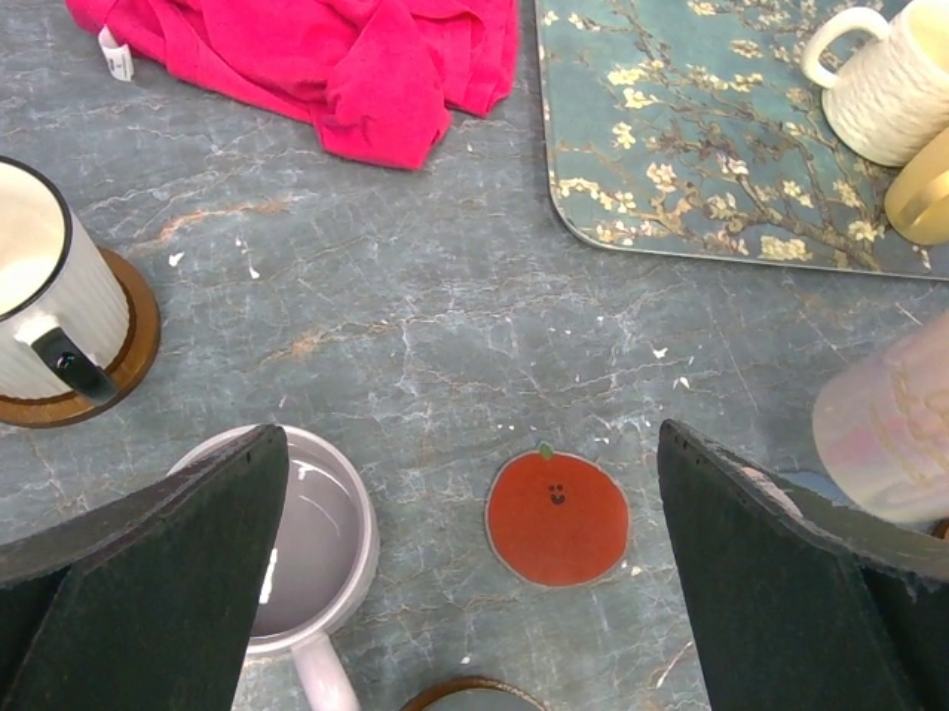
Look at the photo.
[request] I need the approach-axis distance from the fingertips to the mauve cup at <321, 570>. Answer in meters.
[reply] 0.048m.
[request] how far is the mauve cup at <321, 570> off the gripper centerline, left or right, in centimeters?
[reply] Left by 8.0cm.
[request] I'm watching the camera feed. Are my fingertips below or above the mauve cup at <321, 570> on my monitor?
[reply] Above.
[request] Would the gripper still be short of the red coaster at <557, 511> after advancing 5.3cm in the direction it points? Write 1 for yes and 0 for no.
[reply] 1
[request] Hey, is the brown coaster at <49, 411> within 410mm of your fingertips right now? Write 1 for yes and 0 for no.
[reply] 1
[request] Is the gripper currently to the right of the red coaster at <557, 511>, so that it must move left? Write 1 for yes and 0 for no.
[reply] 0
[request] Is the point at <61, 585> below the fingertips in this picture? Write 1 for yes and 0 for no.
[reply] 1.
